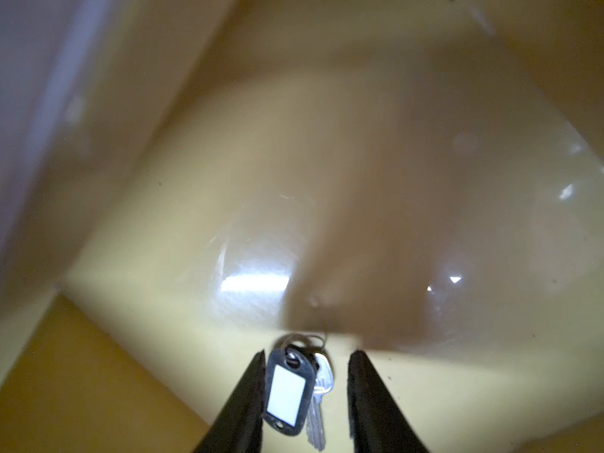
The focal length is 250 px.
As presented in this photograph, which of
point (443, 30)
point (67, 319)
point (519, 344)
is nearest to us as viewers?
point (443, 30)

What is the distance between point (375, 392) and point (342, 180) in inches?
2.44

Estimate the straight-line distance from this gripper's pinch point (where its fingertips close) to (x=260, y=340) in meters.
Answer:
0.03

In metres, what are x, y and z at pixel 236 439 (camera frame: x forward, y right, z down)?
(0.062, -0.016, 0.047)

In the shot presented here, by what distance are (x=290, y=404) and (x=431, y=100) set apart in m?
0.12

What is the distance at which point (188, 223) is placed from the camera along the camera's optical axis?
106mm

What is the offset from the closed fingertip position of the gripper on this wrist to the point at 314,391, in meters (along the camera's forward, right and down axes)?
(0.019, 0.002, 0.020)

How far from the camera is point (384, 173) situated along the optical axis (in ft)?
0.29

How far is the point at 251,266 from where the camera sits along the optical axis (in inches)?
4.20

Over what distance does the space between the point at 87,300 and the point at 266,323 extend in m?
0.09

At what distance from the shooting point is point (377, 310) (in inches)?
4.06

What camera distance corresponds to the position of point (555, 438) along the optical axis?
9.7 cm

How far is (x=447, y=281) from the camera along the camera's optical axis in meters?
0.09

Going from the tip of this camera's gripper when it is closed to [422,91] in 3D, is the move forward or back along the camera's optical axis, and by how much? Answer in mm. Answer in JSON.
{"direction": "back", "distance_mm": 17}

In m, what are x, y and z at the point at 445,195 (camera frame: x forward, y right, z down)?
(0.087, 0.050, -0.010)

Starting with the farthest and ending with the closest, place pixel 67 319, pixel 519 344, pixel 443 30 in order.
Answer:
1. pixel 67 319
2. pixel 519 344
3. pixel 443 30

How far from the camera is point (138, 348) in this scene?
0.13 metres

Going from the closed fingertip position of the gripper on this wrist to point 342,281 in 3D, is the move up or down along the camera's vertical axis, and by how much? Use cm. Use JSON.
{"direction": "up", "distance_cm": 2.9}

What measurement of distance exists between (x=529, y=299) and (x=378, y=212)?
0.06 metres

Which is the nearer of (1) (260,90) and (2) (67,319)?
(1) (260,90)

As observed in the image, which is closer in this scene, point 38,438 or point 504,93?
point 504,93

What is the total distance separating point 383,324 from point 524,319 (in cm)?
5.0

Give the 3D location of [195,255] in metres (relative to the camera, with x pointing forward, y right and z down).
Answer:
(0.111, -0.045, 0.011)

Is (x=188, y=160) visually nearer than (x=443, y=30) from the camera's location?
No

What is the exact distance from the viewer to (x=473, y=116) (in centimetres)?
7.9

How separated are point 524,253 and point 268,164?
94 mm

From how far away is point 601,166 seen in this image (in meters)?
0.07
